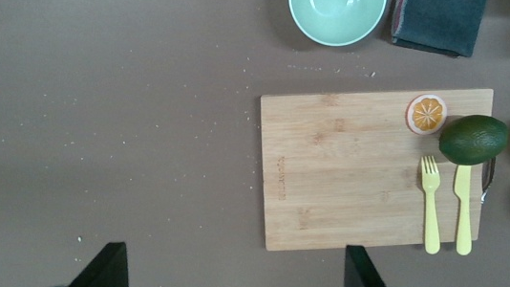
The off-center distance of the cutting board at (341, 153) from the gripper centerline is 125 millimeters right.
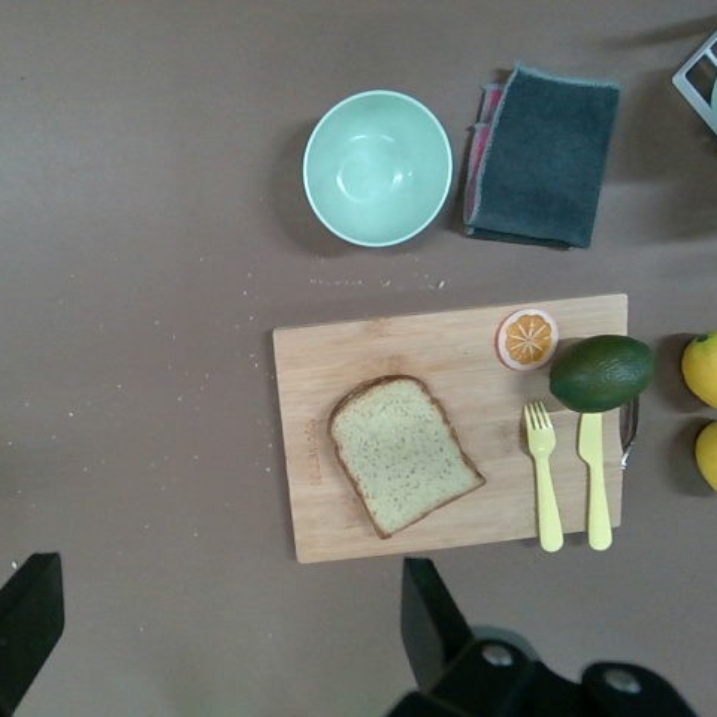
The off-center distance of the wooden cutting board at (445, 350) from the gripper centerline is 172 millimeters right.
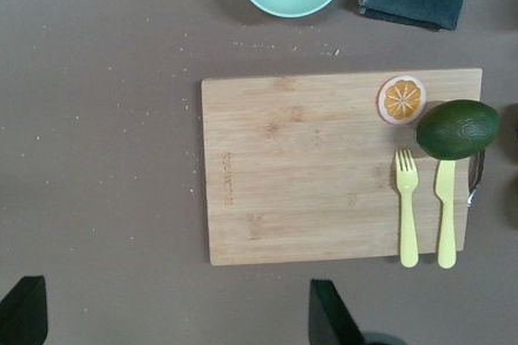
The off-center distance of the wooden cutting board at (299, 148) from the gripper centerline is 118 millimeters right.
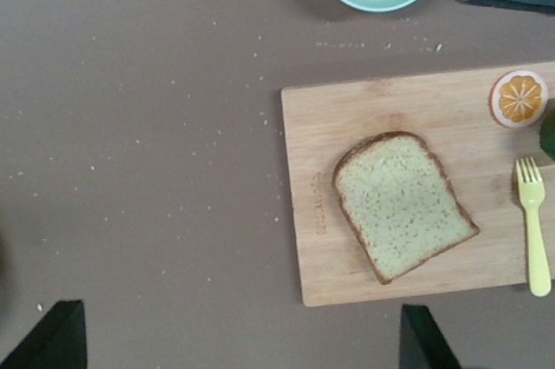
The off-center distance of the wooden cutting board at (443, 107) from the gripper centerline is 173 millimeters right.
